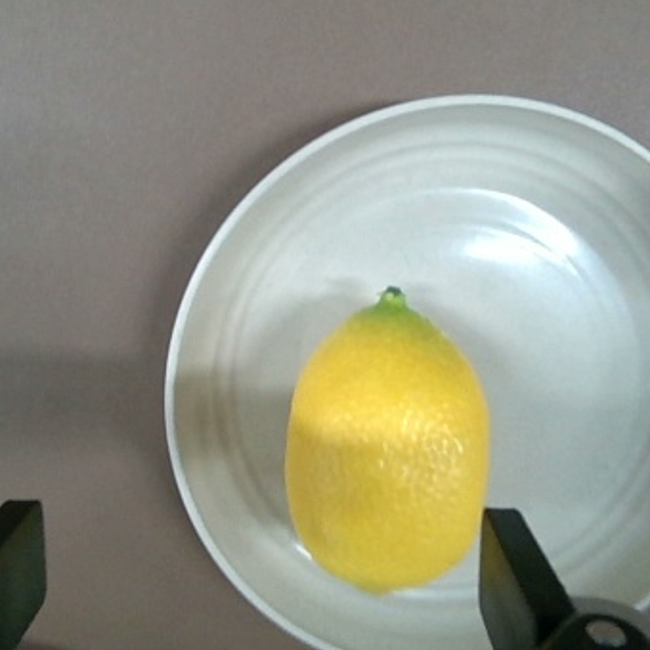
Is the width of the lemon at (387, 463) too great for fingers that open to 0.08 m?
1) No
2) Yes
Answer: 1) No
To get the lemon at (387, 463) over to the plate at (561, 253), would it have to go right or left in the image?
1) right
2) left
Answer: 1) right
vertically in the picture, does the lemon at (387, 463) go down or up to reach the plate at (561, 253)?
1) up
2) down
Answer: 1) up
